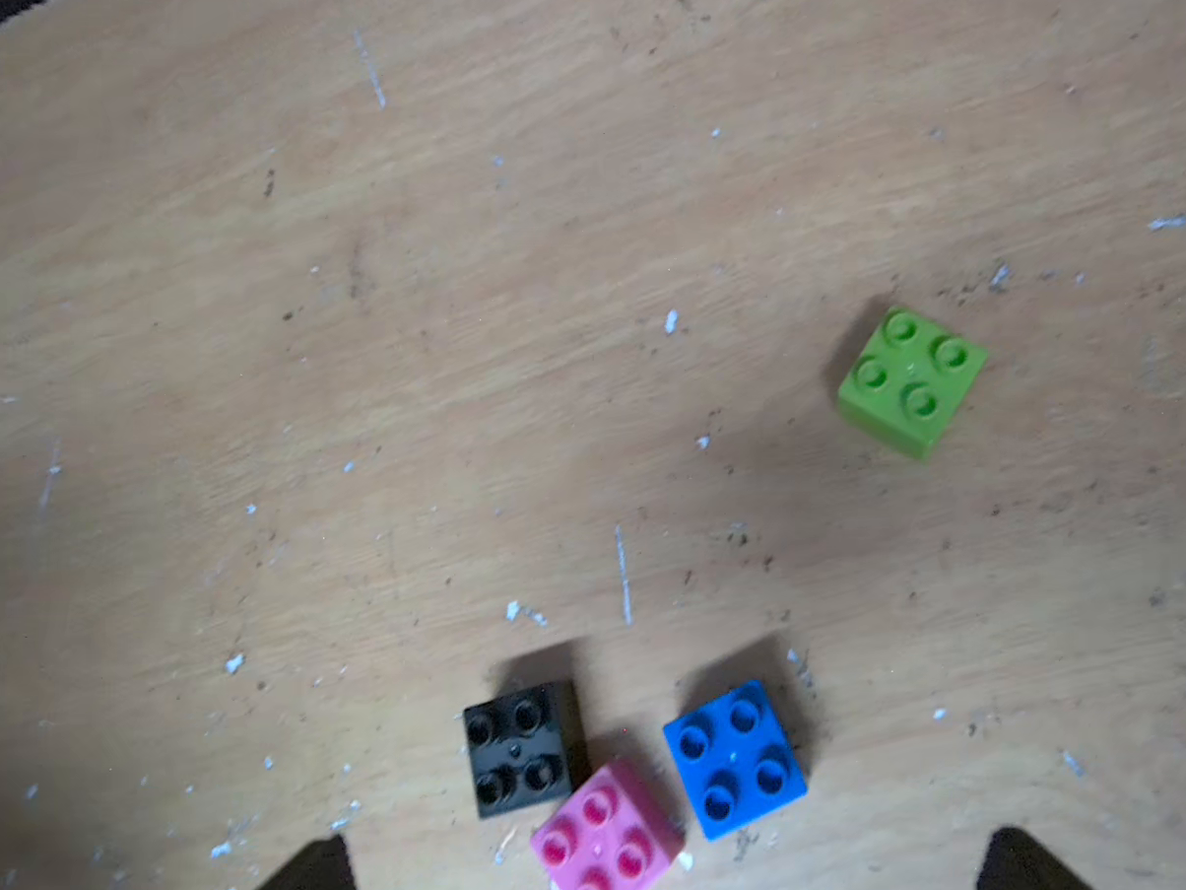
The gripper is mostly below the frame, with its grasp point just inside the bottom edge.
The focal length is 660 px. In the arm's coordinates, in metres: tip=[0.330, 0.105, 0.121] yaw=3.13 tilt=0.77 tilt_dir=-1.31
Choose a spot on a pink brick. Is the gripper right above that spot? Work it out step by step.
Pink brick: at (608, 846)
Spot straight below the gripper: (737, 785)
Gap right in the image ≈ -0.038 m
Gap up in the image ≈ -0.017 m
Image right, in the arm's axes = (cos(yaw), sin(yaw)) = (cos(3.13), sin(3.13)) = (-1.000, 0.012)
Image up, in the arm's axes = (-sin(yaw), cos(yaw)) = (-0.012, -1.000)
Move = gap right × image right + gap up × image up = -0.038 × (-1.000, 0.012) + (-0.017) × (-0.012, -1.000) = (0.038, 0.017) m
Target = tip + move = (0.330, 0.105) + (0.038, 0.017) = (0.368, 0.122) m
Distance to move = √(0.038² + 0.017²) = 0.042 m
Lined up (within 0.02 m)? 0.042 ≥ 0.02, so no
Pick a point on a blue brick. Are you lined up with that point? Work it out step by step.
Blue brick: at (732, 755)
Spot straight below the gripper: (737, 785)
Gap right in the image ≈ -0.001 m
Gap up in the image ≈ 0.007 m
Image right, in the arm's axes = (cos(yaw), sin(yaw)) = (cos(3.13), sin(3.13)) = (-1.000, 0.012)
Image up, in the arm's axes = (-sin(yaw), cos(yaw)) = (-0.012, -1.000)
Move = gap right × image right + gap up × image up = -0.001 × (-1.000, 0.012) + 0.007 × (-0.012, -1.000) = (0.001, -0.007) m
Target = tip + move = (0.330, 0.105) + (0.001, -0.007) = (0.331, 0.098) m
Distance to move = √(0.001² + (-0.007)²) = 0.007 m
Lined up (within 0.02 m)? 0.007 < 0.02, so yes
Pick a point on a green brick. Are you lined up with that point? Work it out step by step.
Green brick: at (916, 369)
Spot straight below the gripper: (737, 785)
Gap right in the image ≈ 0.057 m
Gap up in the image ≈ 0.110 m
Image right, in the arm's axes = (cos(yaw), sin(yaw)) = (cos(3.13), sin(3.13)) = (-1.000, 0.012)
Image up, in the arm's axes = (-sin(yaw), cos(yaw)) = (-0.012, -1.000)
Move = gap right × image right + gap up × image up = 0.057 × (-1.000, 0.012) + 0.110 × (-0.012, -1.000) = (-0.058, -0.109) m
Target = tip + move = (0.330, 0.105) + (-0.058, -0.109) = (0.272, -0.004) m
Distance to move = √((-0.058)² + (-0.109)²) = 0.123 m
Lined up (within 0.02 m)? 0.123 ≥ 0.02, so no
